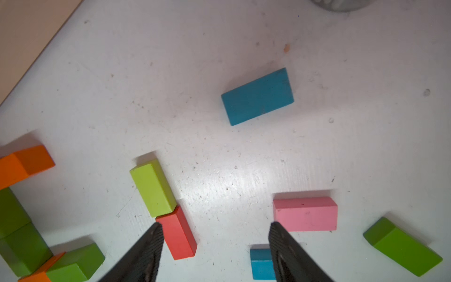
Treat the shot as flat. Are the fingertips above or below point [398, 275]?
The fingertips appear above point [398, 275] in the shot.
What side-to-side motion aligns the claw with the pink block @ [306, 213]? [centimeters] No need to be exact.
About 9 cm right, I think.
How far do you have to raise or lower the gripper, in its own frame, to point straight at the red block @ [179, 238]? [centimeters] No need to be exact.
The up/down offset of the red block @ [179, 238] from the tool axis, in the tool frame, is 10 cm down.
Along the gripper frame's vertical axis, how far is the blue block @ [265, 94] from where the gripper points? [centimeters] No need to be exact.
The up/down offset of the blue block @ [265, 94] from the tool axis, in the gripper's own frame, is 6 cm up.
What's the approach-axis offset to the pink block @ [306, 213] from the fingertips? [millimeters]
54 mm more.
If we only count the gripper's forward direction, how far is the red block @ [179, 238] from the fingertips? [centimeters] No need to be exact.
Approximately 6 cm.
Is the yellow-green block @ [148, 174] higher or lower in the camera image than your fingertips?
The yellow-green block @ [148, 174] is higher in the camera image.
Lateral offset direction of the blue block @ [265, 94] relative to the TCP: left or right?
Right, as far as I can tell.
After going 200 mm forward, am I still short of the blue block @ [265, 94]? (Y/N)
N
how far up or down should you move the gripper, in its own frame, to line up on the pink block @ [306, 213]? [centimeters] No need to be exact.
The gripper's vertical error to the pink block @ [306, 213], expressed in its own frame, is 5 cm down.
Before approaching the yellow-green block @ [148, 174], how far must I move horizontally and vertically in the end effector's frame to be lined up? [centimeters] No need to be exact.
Move the gripper 8 cm left and 2 cm down.
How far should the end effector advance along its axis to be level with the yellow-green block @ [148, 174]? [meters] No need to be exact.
Around 0.08 m to go.
